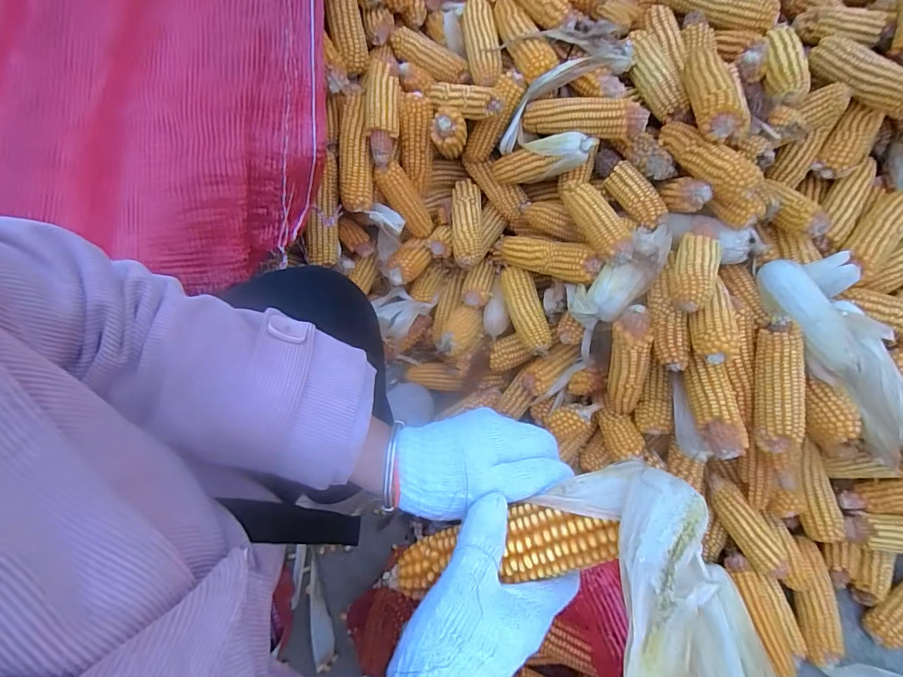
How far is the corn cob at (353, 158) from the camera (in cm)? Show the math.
Edge pixels: (352, 91), (359, 212)
True size ≈ 16.7 cm
Apparent size = √((359 - 352)² + (212 - 91)²) = 121 px
Focal length ≈ 460 px
Depth = focal length · true size / apparent size = 460 · 16.7 / 121 = 63.5 cm
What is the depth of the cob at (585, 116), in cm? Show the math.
Edge pixels: (523, 115), (648, 121)
True size ≈ 15.8 cm
Apparent size = √((648 - 523)² + (121 - 115)²) = 125 px
Depth = focal length · true size / apparent size = 460 · 15.8 / 125 = 58.1 cm
